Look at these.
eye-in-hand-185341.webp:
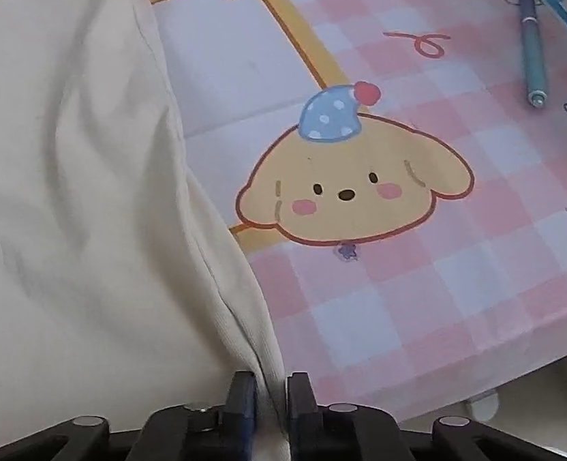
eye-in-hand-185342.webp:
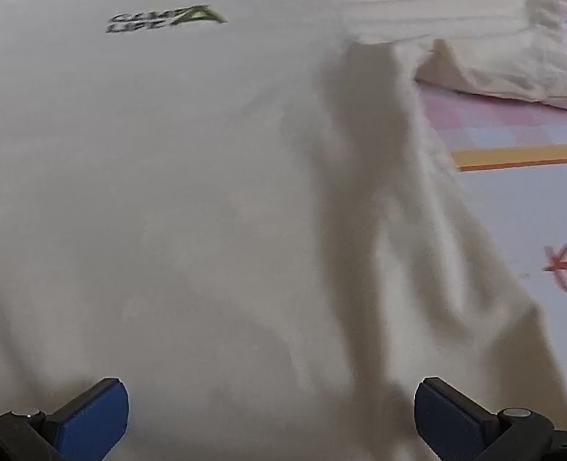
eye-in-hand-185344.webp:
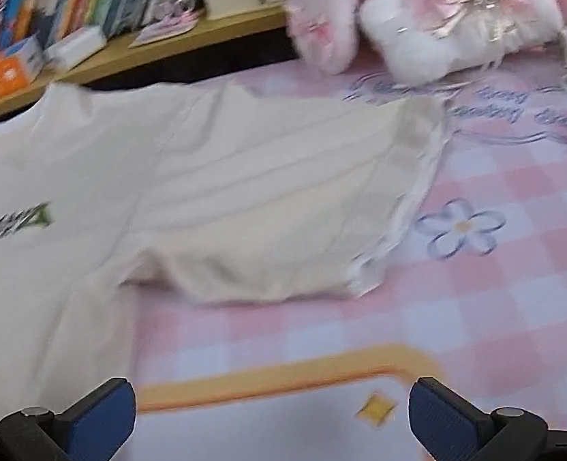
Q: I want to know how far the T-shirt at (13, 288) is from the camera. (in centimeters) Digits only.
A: 28.9
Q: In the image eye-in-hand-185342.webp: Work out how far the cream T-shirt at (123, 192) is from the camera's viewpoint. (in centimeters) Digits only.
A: 20.8
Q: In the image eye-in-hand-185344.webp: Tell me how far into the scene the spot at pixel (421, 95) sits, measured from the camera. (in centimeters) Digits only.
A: 31.7
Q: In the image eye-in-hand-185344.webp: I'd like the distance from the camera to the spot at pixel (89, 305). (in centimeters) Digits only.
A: 25.5
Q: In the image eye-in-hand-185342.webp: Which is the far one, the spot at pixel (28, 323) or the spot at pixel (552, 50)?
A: spot at pixel (552, 50)
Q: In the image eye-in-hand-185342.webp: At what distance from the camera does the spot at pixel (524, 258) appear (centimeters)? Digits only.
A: 19.8
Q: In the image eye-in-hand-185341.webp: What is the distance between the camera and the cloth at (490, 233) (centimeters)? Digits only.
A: 19.8
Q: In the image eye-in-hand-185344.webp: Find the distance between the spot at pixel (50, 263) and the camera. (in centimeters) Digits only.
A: 29.8
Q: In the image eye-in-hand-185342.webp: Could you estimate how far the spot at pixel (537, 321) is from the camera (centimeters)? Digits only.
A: 16.5
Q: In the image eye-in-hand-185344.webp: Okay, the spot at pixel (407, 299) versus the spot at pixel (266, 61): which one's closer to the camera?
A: spot at pixel (407, 299)
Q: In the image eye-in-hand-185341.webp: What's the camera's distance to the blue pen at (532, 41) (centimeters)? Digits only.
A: 25.4
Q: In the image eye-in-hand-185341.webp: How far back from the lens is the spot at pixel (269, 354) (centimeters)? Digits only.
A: 14.6
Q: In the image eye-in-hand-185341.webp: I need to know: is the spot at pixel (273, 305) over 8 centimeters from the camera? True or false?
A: True
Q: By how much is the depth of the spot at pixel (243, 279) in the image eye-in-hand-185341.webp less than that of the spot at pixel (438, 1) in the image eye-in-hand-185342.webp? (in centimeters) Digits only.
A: 18.8
